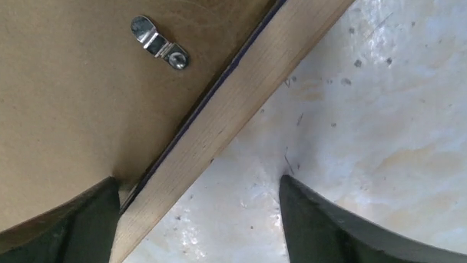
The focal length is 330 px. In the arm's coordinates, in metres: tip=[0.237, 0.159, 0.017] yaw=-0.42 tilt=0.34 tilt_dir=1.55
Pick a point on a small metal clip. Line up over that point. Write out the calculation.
Small metal clip: pixel (163, 49)
Where the gripper would land: (201, 174)
Gap right in the picture: about -0.013 m
Gap up in the picture: about 0.060 m
Picture right, in the arm's axes = (cos(yaw), sin(yaw)) = (cos(-0.42), sin(-0.42)) = (0.913, -0.408)
Picture up, in the arm's axes = (-sin(yaw), cos(yaw)) = (0.408, 0.913)
Move = gap right * picture right + gap up * picture up = -0.013 * (0.913, -0.408) + 0.060 * (0.408, 0.913) = (0.013, 0.060) m
New position = tip + move = (0.237, 0.159) + (0.013, 0.060) = (0.250, 0.219) m
Length of the move = sqrt(0.013^2 + 0.060^2) = 0.061 m
Already lined up (within 0.02 m)? 0.061 >= 0.02, so no
